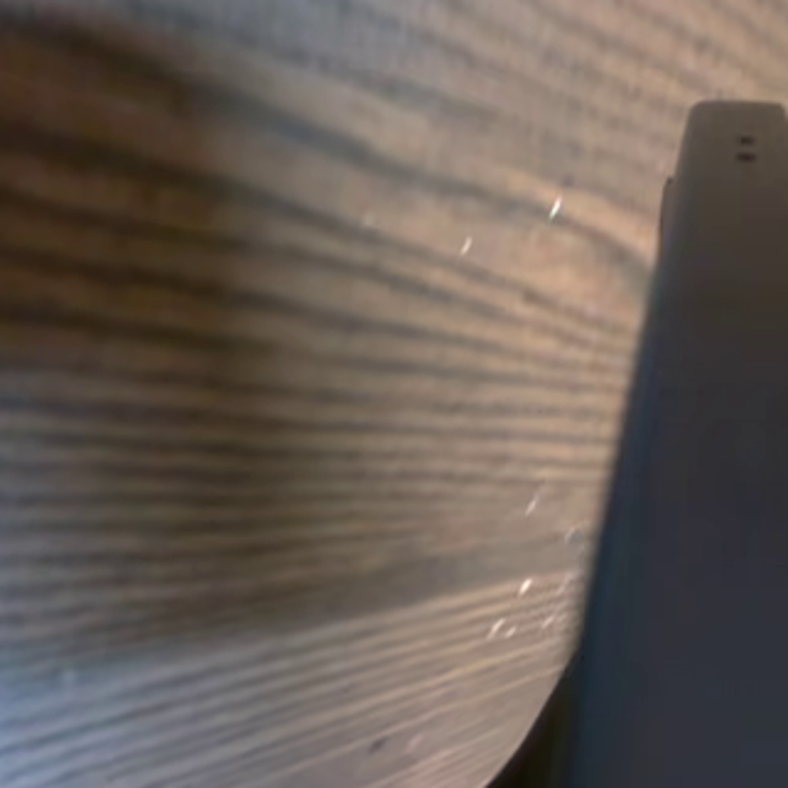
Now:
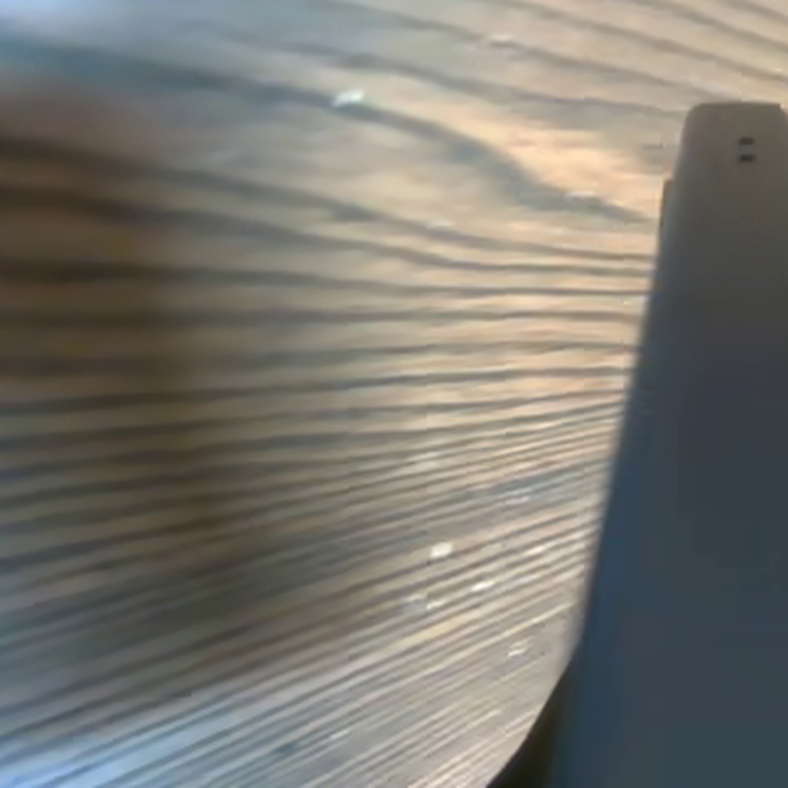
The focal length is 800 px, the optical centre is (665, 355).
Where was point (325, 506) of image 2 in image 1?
[461, 528]
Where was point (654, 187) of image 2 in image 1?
hidden
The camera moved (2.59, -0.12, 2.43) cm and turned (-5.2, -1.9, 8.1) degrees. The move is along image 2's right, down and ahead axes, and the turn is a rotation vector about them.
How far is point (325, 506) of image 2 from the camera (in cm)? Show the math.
Same point in image 1: (461, 528)
Lens distortion: small
Corrected for the turn = (461, 528) rotated by (5.2, 1.9, -8.1) degrees = (513, 477)
Disparity in x = 513 - 325 = 188 px
Pixels from centre = 513 - 665 = -152 px
Depth = (focal length × move right - pixels from centre × move ahead) / disparity = (800 × 2.59 - (-152) × 2.43) / 188 = (2072 - (-369.36)) / 188 = 2441.36 / 188 = 13.0 cm
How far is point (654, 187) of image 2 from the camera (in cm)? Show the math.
Same point in image 1: hidden, so can't triangulate
Depth ≈ 17.7 cm
